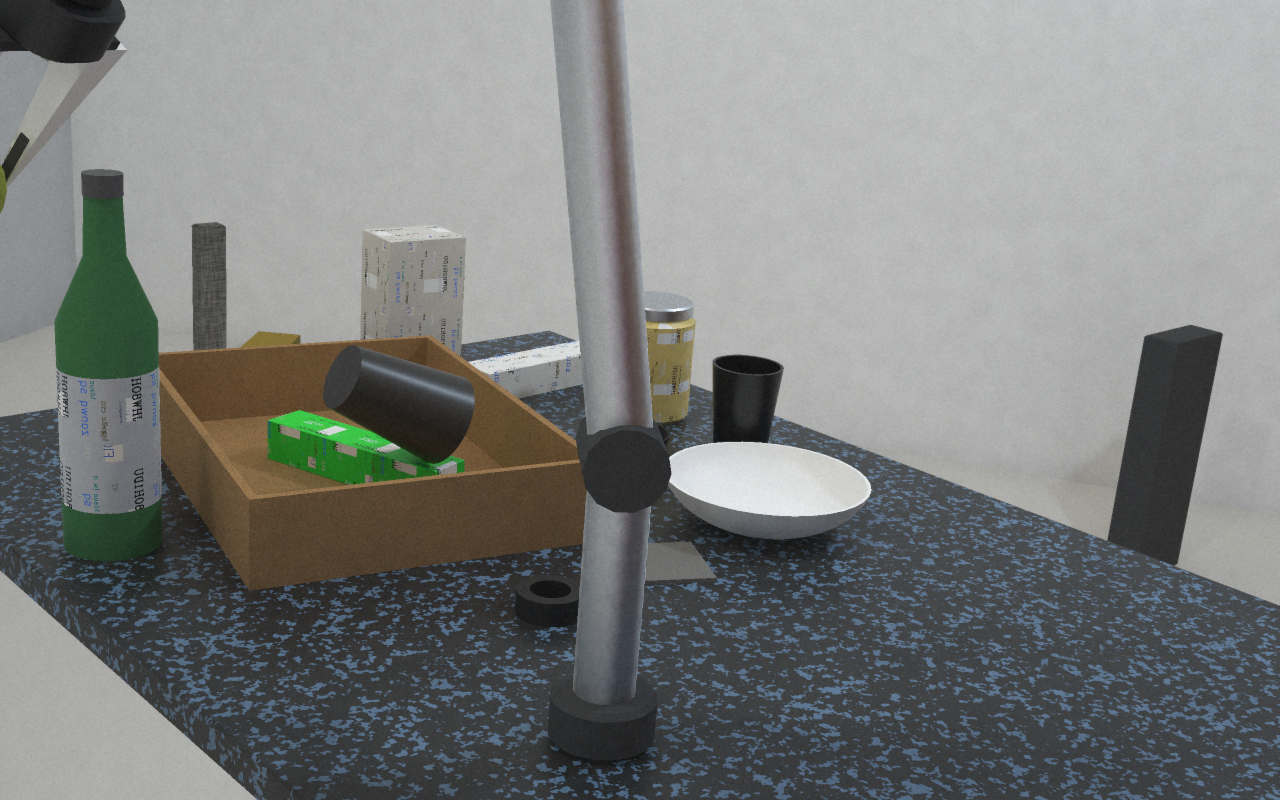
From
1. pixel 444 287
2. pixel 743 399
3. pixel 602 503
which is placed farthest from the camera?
pixel 444 287

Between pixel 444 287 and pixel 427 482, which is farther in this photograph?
pixel 444 287

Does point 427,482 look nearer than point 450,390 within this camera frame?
Yes

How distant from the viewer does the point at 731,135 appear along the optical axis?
13.956ft

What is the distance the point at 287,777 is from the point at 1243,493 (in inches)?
144.67

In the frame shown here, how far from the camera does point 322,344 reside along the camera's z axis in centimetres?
155.9

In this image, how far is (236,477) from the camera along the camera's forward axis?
3.906 ft

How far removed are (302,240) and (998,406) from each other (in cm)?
216.4

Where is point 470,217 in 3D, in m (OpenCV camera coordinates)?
(-0.505, -0.544, 4.550)

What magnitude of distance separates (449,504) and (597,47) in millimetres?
495

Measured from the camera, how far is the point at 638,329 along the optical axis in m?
0.904

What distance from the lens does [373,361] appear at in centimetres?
127.7

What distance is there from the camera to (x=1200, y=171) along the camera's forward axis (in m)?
3.924

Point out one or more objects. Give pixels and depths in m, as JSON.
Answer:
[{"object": "bottle", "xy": [108, 391], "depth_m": 1.162}, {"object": "bowl", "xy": [767, 488], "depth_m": 1.445}]

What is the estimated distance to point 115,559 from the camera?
47.43 inches

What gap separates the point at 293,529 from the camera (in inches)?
46.22

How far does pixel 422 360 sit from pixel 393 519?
0.429 m

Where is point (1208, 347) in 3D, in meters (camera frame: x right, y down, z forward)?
(1.304, -0.120, 3.499)
